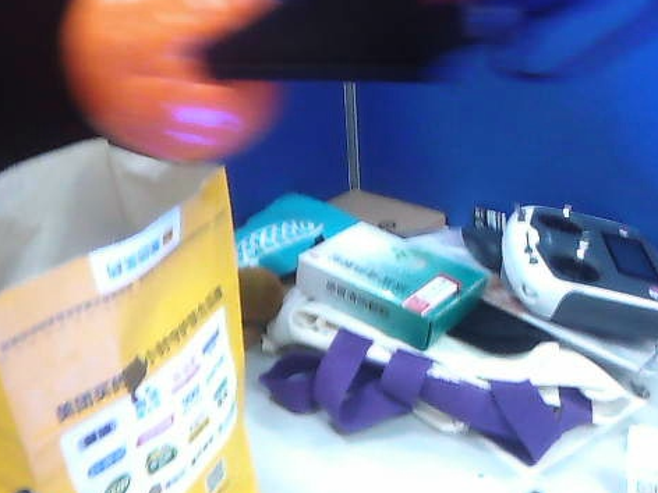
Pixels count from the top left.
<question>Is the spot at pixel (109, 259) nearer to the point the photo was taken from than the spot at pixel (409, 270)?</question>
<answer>yep</answer>
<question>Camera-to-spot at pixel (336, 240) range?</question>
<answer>The distance from the camera to the spot at pixel (336, 240) is 619 mm.</answer>
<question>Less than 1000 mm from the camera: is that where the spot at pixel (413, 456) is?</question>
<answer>yep</answer>
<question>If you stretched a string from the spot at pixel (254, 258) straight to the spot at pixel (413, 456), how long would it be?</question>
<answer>The spot at pixel (254, 258) and the spot at pixel (413, 456) are 279 mm apart.</answer>
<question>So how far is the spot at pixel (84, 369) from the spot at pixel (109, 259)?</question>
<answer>The distance separating the spot at pixel (84, 369) and the spot at pixel (109, 259) is roughly 51 mm.</answer>
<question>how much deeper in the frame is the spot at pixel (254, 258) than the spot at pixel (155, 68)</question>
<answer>The additional distance from the camera to the spot at pixel (254, 258), beyond the spot at pixel (155, 68), is 481 mm.</answer>
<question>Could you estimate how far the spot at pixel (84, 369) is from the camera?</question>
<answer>The camera is separated from the spot at pixel (84, 369) by 277 mm.</answer>
